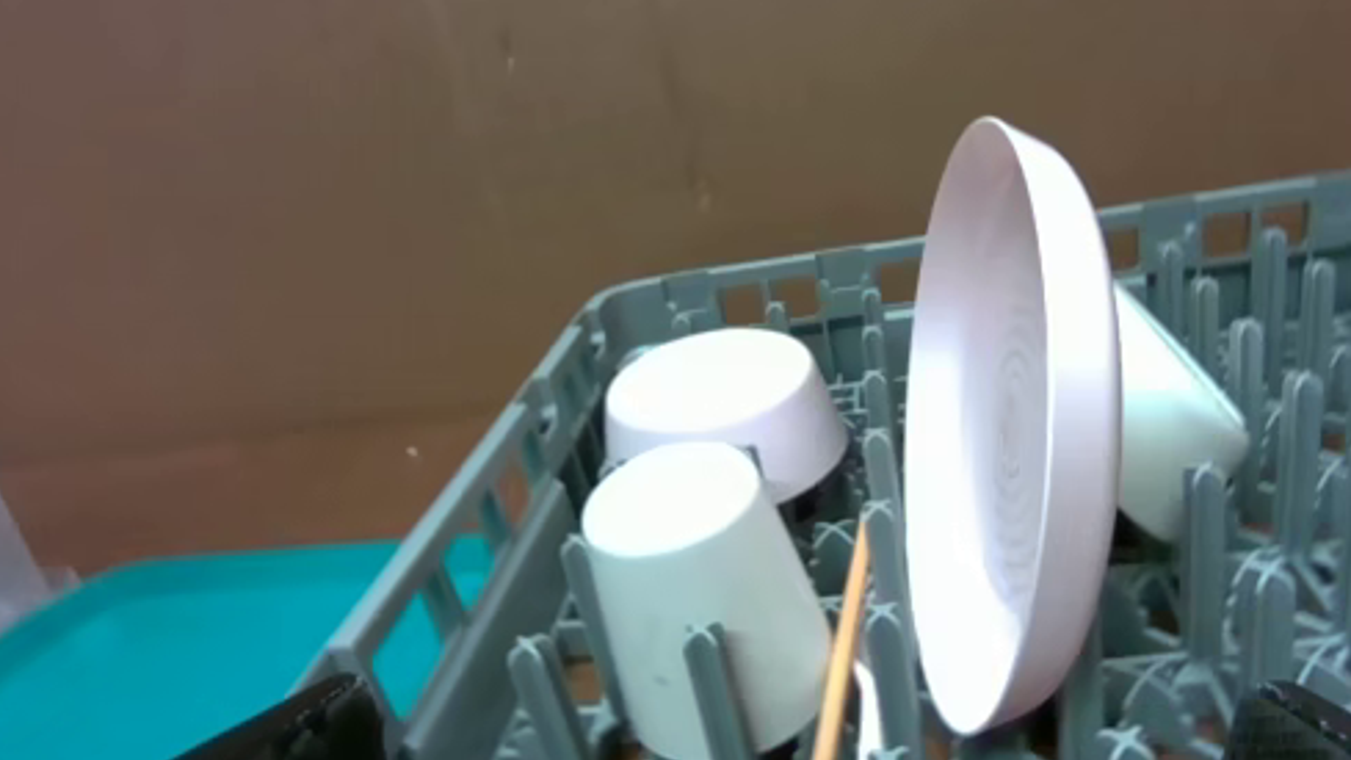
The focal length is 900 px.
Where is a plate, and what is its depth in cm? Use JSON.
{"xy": [995, 429], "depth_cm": 31.2}
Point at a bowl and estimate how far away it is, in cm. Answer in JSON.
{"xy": [719, 407], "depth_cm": 39.2}
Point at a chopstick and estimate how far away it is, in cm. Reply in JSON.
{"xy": [830, 706], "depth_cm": 29.0}
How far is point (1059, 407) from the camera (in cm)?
19.0
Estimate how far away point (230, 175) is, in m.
0.620
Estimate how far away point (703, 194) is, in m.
0.591
